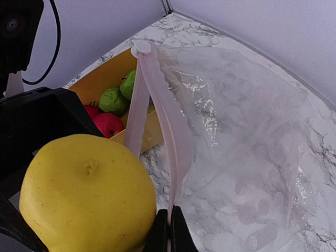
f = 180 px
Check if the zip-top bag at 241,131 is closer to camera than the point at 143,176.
nope
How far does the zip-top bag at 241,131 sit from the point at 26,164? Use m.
roughly 0.348 meters
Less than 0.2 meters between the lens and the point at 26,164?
yep
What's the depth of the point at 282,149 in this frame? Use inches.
roughly 11.5 inches
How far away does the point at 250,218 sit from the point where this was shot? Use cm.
roughly 25.6 centimeters
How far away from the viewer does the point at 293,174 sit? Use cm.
roughly 26.4 centimeters
